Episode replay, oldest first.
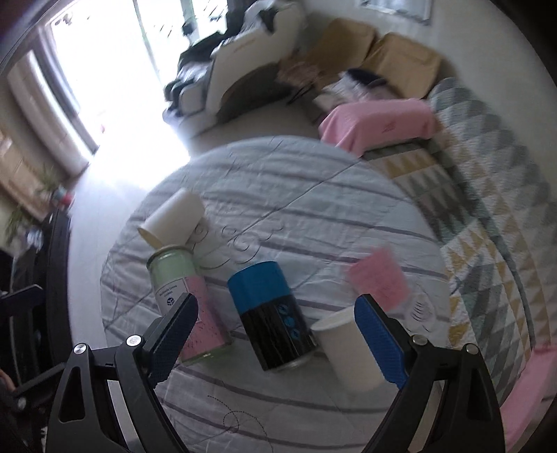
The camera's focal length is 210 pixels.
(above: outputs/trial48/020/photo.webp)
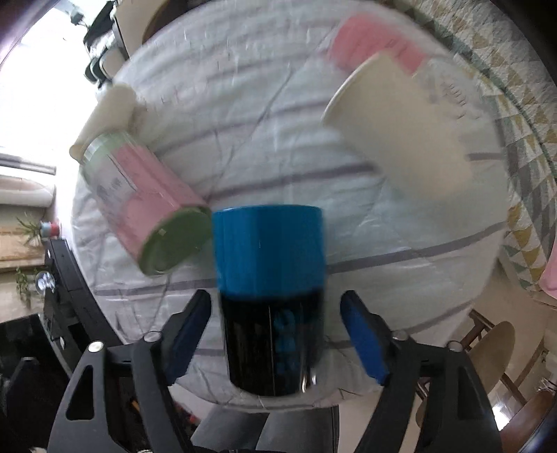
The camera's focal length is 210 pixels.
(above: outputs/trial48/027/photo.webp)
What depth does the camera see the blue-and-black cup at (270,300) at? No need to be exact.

~9 centimeters

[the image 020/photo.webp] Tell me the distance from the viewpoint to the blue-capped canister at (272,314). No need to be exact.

~20 centimeters

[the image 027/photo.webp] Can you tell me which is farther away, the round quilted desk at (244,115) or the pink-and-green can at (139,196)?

The round quilted desk

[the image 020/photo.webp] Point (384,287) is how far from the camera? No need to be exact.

~21 centimeters

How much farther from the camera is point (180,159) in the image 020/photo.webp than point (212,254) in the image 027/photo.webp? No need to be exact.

130 centimeters

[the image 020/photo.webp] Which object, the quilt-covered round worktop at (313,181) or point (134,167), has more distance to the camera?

Point (134,167)

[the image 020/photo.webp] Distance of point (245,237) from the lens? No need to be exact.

~30 centimeters

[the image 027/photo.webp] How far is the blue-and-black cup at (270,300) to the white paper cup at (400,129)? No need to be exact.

~11 centimeters

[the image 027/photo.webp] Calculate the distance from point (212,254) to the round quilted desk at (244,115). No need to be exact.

~12 centimeters

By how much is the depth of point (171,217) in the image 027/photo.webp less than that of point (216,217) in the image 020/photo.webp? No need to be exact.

21 centimeters

